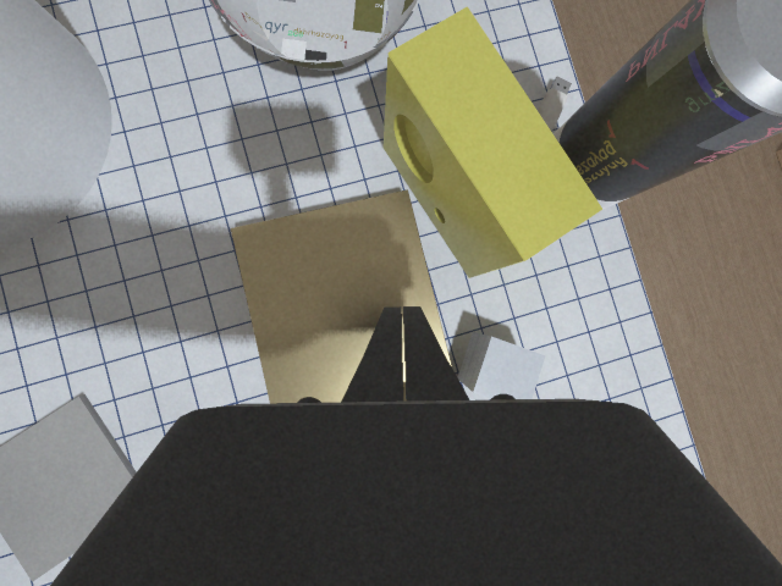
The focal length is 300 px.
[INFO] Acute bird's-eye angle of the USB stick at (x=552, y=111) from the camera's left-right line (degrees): 65°
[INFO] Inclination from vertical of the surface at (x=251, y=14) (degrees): 38°
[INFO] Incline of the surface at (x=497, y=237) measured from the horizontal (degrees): 90°
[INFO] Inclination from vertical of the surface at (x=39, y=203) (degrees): 1°
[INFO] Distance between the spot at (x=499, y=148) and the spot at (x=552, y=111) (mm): 118 mm
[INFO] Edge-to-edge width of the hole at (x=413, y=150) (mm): 40 mm
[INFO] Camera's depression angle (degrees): 86°
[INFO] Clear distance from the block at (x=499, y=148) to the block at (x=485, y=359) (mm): 38 mm
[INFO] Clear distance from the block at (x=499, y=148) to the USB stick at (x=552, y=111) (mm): 54 mm
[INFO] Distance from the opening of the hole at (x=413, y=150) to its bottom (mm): 7 mm
